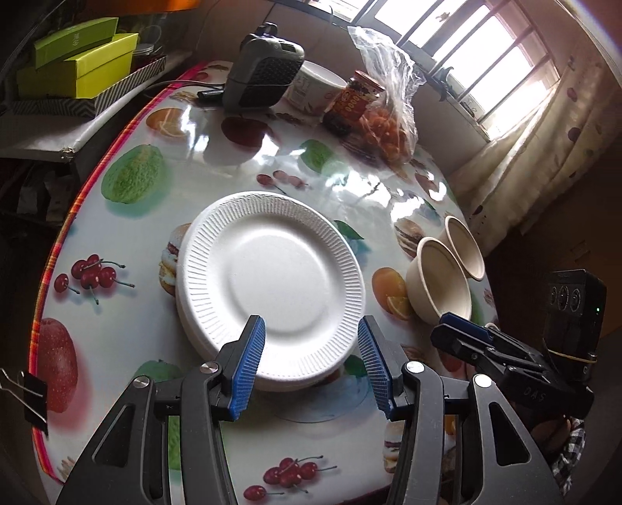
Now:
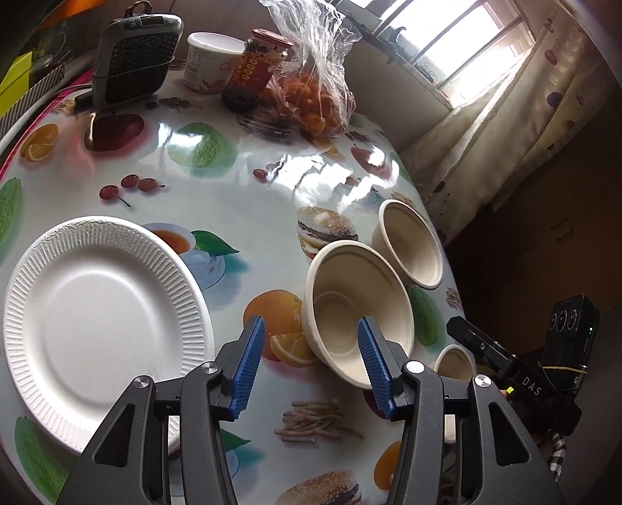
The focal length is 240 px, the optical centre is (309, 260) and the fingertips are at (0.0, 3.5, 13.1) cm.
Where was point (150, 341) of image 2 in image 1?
[322, 288]
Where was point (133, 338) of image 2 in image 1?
[309, 285]
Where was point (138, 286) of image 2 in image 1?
[311, 249]
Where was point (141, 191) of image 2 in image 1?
[292, 184]
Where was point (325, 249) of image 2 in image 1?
[425, 240]
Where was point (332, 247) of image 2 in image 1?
[425, 240]
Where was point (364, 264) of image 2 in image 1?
[440, 257]
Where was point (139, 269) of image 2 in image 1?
[311, 237]
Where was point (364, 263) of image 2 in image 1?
[441, 255]
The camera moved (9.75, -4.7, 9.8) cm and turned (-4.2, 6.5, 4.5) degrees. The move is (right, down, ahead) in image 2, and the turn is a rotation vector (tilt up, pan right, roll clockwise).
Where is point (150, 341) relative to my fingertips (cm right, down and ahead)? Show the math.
In image 1: (322, 288)
Lens distortion: too large to triangulate
Depth by eye: about 13.1 cm
Right of the camera: about -10.9 cm
Down from the camera: about 5.5 cm
From the fingertips = (right, down, depth) - fingertips = (-10.9, 5.5, 13.1) - (0.0, 3.5, 13.1) = (-10.9, 2.0, 0.0) cm
Would the fingertips close on that exact spot? no
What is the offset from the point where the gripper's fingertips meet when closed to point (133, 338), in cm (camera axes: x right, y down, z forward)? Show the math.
In image 1: (309, 285)
Lens distortion: too large to triangulate
Depth by eye: about 12.5 cm
Right of the camera: about -12.1 cm
Down from the camera: about 5.3 cm
From the fingertips = (right, down, depth) - fingertips = (-12.1, 5.3, 12.5) - (0.0, 3.5, 13.1) = (-12.1, 1.8, -0.6) cm
Would the fingertips close on that exact spot? no
